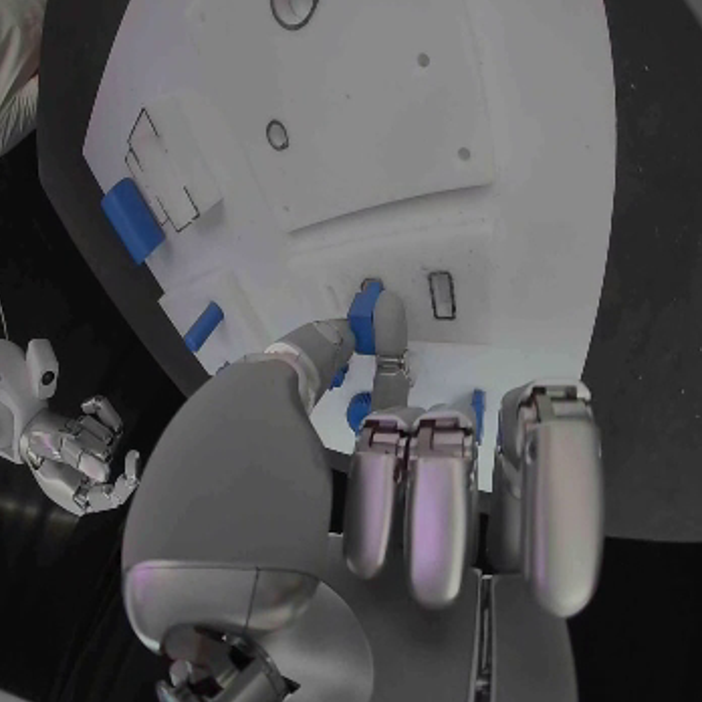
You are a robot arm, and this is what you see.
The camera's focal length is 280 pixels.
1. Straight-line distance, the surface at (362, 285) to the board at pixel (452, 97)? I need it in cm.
It's about 8.5 cm.
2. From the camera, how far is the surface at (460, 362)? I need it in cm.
15.6 cm.
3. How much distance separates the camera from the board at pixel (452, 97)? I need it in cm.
Maybe 7.9 cm.
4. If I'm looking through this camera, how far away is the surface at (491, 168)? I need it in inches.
Looks like 3.4 in.
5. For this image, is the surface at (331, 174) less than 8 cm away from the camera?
No.
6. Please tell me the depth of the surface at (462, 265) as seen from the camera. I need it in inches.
4.5 in or so.
